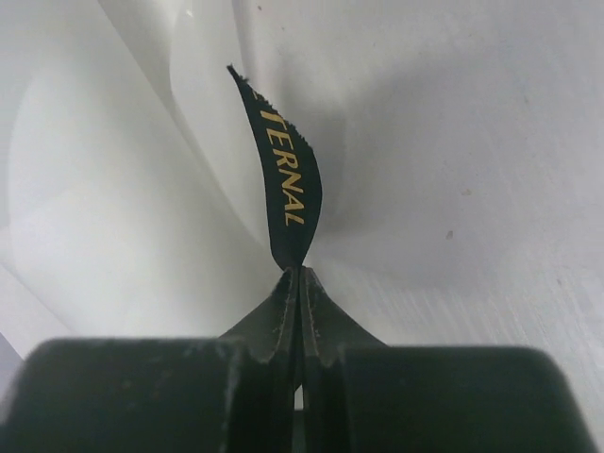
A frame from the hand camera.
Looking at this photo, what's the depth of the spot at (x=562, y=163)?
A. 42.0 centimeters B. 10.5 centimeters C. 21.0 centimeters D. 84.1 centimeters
B

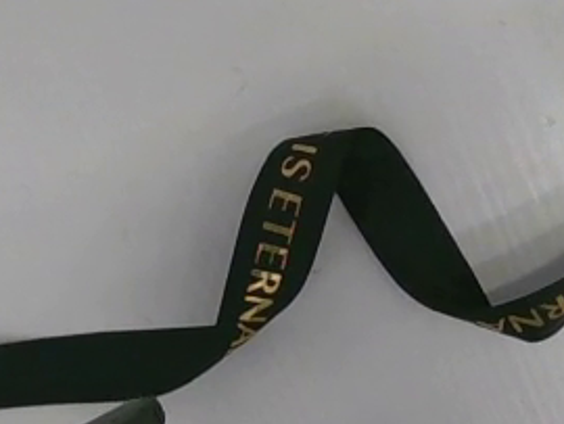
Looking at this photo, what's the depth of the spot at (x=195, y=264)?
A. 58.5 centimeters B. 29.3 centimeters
B

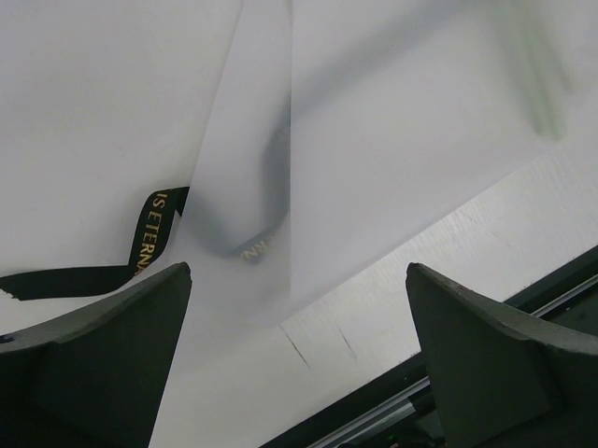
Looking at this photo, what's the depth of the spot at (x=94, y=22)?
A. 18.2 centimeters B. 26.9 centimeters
B

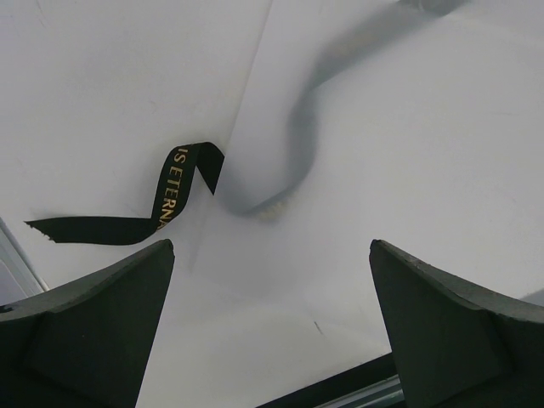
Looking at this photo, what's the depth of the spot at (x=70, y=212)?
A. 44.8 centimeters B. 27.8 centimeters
B

